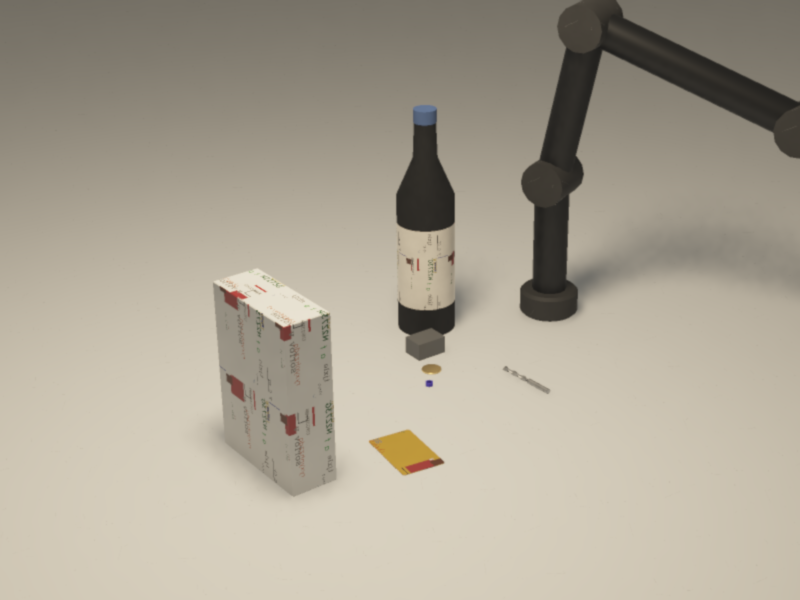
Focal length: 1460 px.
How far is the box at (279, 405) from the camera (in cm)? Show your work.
Real span ≈ 23.5 cm
Endpoints: (269, 276), (286, 491)
Span in pixels = √((286 - 269)² + (491 - 276)²) = 216 px
Depth = focal length × real span / span in pixels = 1460 × 23.5 / 216 = 158.8 cm
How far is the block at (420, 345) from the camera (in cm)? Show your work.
Real span ≈ 5.2 cm
Endpoints: (406, 350), (444, 338)
Span in pixels = √((444 - 406)² + (350 - 338)²) = 40 px
Depth = focal length × real span / span in pixels = 1460 × 5.2 / 40 = 189.8 cm
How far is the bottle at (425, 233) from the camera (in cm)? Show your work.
Real span ≈ 29.6 cm
Endpoints: (425, 105), (425, 329)
Span in pixels = 329 - 105 = 224 px
Depth = focal length × real span / span in pixels = 1460 × 29.6 / 224 = 192.9 cm
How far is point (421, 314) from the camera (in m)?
1.90
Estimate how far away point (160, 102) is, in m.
2.86
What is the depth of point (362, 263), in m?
2.14
